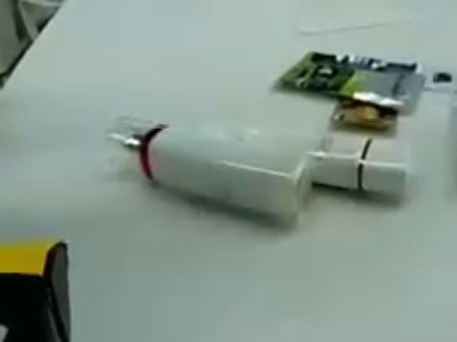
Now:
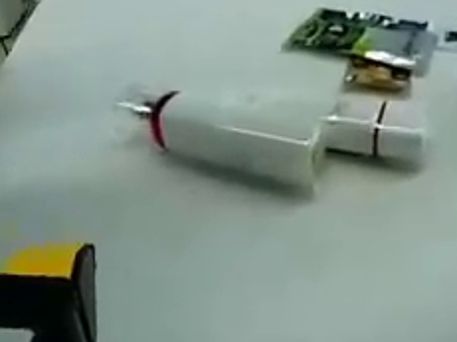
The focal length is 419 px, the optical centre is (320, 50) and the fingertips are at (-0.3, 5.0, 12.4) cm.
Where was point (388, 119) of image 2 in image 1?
[373, 155]
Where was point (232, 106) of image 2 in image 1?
[220, 141]
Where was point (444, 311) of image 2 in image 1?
[429, 337]
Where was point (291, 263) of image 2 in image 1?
[274, 291]
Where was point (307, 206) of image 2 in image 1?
[292, 236]
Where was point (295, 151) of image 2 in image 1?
[279, 183]
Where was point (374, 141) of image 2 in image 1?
[359, 175]
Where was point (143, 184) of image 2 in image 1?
[131, 213]
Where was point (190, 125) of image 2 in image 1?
[178, 158]
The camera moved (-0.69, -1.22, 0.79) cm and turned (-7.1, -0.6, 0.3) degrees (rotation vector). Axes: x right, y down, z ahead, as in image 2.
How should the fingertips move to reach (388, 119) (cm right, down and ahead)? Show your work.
In image 1: (373, 155)
Lens distortion: too large to triangulate
Depth by eye: about 30.1 cm
Right of the camera: about 5.0 cm
Down from the camera: about 5.1 cm
From the fingertips = (right, down, depth) - fingertips = (5.0, 5.1, 30.1) - (-0.3, 5.0, 12.4) = (5.3, 0.1, 17.7) cm
Is that point where the fingertips would close? no
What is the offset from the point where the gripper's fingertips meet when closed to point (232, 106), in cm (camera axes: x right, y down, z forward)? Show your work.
In image 1: (220, 141)
Lens distortion: too large to triangulate
Depth by eye: about 30.0 cm
Right of the camera: about -6.5 cm
Down from the camera: about 4.1 cm
From the fingertips = (right, down, depth) - fingertips = (-6.5, 4.1, 30.0) - (-0.3, 5.0, 12.4) = (-6.2, -0.9, 17.6) cm
Is that point where the fingertips would close? no
